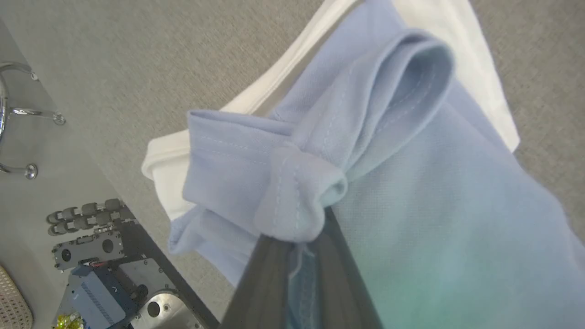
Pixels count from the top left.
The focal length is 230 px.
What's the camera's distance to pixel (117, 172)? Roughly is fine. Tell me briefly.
The photo places pixel (117, 172) at a depth of 6 inches.
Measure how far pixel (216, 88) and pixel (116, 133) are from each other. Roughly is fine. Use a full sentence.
Taking depth into account, pixel (216, 88) and pixel (116, 133) are 3 inches apart.
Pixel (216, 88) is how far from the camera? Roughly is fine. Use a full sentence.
From the viewpoint of this photo, pixel (216, 88) is 6 inches away.
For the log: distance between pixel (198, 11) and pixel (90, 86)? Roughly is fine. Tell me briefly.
The estimated distance from pixel (90, 86) to pixel (198, 11) is 4 inches.
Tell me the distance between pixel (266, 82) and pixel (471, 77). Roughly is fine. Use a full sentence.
The actual distance between pixel (266, 82) and pixel (471, 77) is close to 4 inches.
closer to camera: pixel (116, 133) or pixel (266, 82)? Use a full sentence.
For pixel (116, 133) versus pixel (266, 82), closer to the camera is pixel (266, 82).
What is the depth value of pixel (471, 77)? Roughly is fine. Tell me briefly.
The scene depth at pixel (471, 77) is 5 inches.
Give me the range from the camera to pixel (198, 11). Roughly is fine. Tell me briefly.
Looking through the camera, pixel (198, 11) is about 6 inches away.
